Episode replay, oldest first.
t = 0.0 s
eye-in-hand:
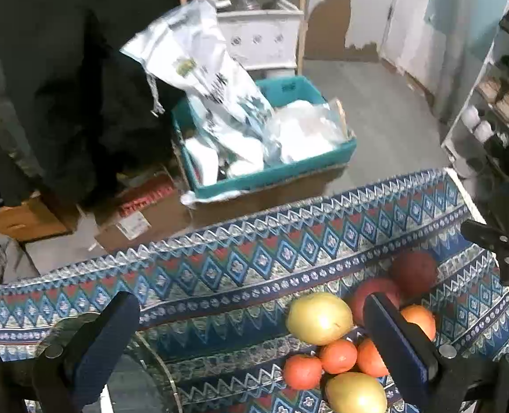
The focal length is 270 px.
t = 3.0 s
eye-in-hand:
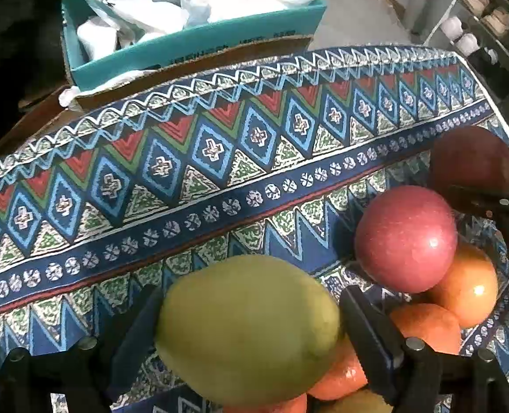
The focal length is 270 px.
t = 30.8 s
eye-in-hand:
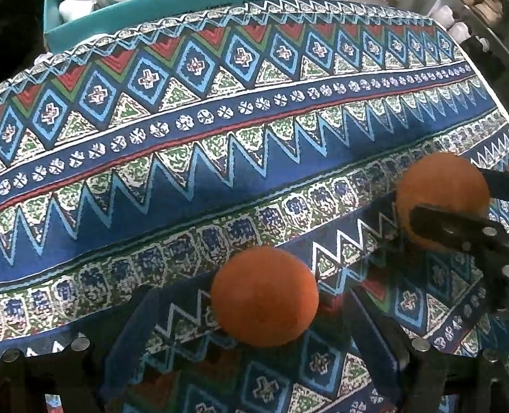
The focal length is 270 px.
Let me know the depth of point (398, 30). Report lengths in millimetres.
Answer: around 228 millimeters
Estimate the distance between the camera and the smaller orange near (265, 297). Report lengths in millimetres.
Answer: around 102 millimeters
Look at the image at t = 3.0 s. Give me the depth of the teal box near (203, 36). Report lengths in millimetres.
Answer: around 261 millimeters
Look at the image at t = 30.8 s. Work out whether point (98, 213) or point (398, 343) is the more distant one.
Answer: point (98, 213)
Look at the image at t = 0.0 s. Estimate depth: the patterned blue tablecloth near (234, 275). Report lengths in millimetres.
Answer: around 356 millimeters
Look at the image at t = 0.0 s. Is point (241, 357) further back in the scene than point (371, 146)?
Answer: nope
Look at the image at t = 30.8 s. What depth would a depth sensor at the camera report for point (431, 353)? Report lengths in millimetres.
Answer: around 60 millimeters
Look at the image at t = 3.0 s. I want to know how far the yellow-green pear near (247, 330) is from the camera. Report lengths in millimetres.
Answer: around 83 millimeters
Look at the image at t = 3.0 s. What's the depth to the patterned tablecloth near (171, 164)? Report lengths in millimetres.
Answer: around 173 millimeters
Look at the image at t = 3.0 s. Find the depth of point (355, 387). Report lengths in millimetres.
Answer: around 122 millimeters
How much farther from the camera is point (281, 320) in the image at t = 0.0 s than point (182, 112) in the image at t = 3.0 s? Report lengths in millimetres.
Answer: 156 millimeters
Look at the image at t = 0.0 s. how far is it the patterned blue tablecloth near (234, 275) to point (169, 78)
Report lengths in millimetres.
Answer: around 319 millimeters
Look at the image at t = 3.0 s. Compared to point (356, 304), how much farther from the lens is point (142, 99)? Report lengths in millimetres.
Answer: around 82 millimeters
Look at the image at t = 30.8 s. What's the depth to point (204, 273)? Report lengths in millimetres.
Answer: around 138 millimeters
